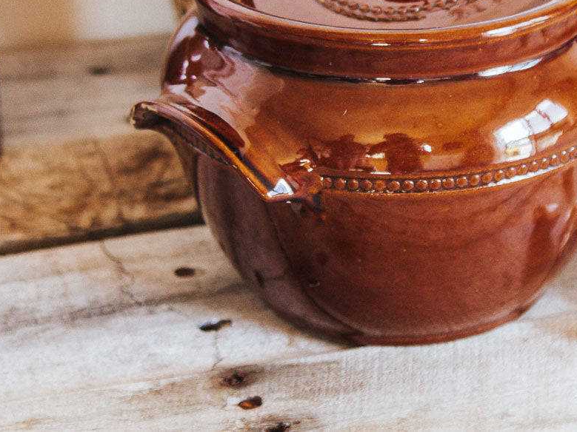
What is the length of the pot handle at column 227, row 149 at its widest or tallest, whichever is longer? 0.087 m end to end.
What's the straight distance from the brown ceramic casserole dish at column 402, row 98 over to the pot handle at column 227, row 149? Around 0.077 m, point to point.
